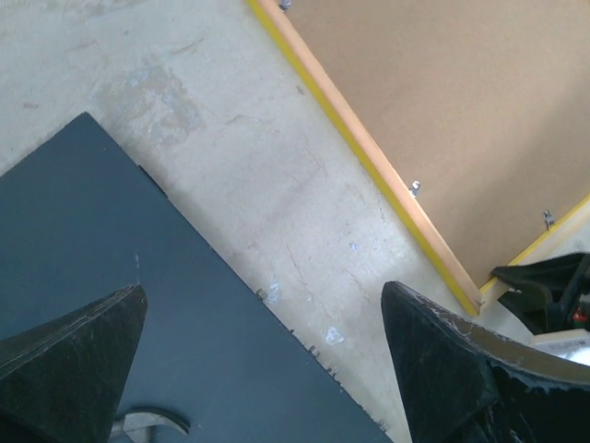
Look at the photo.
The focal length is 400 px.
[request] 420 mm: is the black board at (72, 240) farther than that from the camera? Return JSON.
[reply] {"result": false}
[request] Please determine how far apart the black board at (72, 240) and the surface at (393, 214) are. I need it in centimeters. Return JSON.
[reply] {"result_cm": 28.0}
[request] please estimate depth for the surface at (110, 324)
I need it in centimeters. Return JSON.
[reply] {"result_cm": 11.5}
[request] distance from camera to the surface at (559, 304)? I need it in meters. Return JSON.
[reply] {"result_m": 0.271}
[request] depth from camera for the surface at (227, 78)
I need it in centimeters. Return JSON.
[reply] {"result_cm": 36.6}
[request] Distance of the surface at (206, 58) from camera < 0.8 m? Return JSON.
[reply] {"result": true}
